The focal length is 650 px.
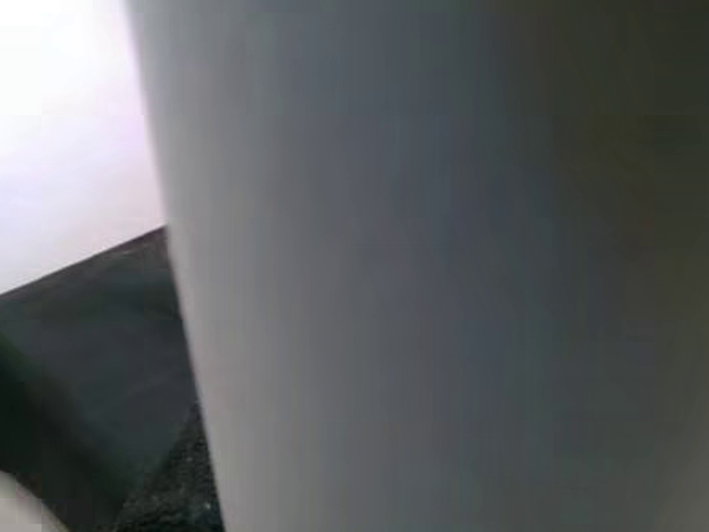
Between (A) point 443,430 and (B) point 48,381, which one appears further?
(B) point 48,381

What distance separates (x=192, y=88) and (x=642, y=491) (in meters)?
0.05

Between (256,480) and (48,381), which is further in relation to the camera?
(48,381)

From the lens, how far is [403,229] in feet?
0.15

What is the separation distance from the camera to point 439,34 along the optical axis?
4.1cm

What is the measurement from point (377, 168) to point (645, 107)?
1.8 cm

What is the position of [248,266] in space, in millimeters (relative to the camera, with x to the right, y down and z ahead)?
(-9, 0, 53)

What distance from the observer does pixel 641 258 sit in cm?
4.5

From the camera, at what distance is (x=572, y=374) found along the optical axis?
0.163ft

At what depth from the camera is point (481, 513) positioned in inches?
2.23

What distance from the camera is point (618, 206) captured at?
44mm

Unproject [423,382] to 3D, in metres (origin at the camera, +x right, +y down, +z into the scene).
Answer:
(0.006, 0.009, 0.051)

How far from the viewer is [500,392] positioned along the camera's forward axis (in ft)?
0.17

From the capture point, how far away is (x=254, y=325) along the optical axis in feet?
0.18

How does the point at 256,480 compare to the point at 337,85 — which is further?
the point at 256,480

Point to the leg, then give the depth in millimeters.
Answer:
[476, 278], 46 millimeters
